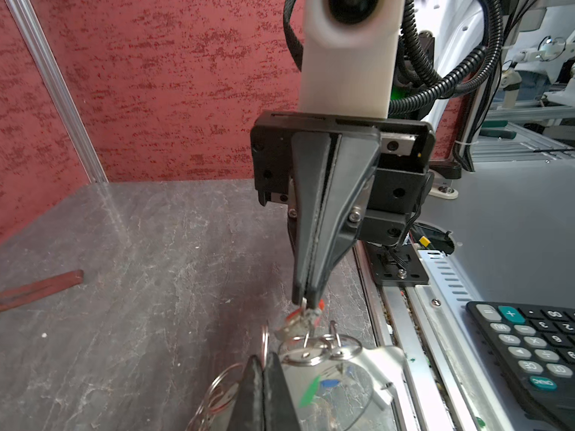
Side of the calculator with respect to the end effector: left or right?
right
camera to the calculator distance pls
about 23.5 cm
